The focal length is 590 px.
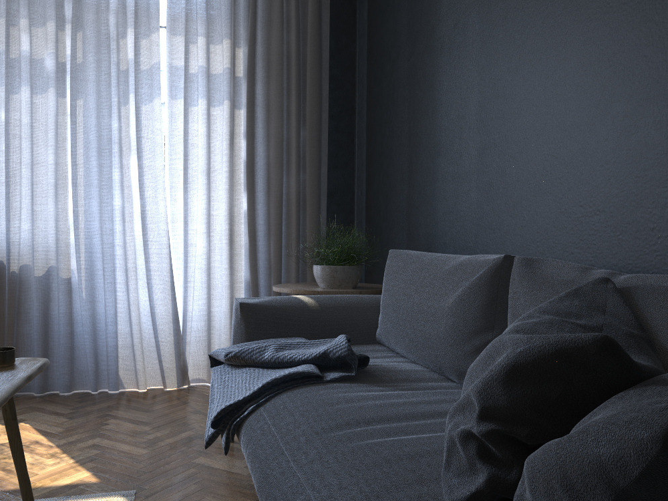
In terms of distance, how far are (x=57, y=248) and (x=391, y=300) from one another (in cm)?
199

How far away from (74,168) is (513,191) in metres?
2.30

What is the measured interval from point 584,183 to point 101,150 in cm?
250

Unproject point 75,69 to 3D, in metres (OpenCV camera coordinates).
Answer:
(-1.37, -0.96, 3.16)

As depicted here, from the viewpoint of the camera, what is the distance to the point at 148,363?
130 inches

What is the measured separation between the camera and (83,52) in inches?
126

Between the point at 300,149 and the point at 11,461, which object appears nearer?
the point at 11,461

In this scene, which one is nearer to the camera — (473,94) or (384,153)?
(473,94)

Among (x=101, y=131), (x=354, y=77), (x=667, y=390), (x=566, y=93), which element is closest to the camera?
(x=667, y=390)

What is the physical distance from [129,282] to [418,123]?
1.74 m

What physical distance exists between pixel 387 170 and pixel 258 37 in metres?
1.09

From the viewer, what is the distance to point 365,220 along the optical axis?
3.63 m

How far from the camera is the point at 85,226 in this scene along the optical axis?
3183 mm

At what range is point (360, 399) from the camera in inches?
59.4

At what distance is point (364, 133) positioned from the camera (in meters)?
3.66

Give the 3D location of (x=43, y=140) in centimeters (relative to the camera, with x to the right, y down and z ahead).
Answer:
(-154, -58, 314)

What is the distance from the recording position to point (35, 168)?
312cm

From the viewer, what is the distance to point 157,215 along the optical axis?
328cm

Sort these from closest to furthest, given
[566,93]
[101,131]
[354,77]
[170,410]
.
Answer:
[566,93], [170,410], [101,131], [354,77]

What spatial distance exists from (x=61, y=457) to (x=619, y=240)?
6.77 ft

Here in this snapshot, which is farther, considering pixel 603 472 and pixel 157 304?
pixel 157 304

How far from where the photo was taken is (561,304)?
43.3 inches

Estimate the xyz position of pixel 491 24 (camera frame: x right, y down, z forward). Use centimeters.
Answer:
(59, -84, 223)
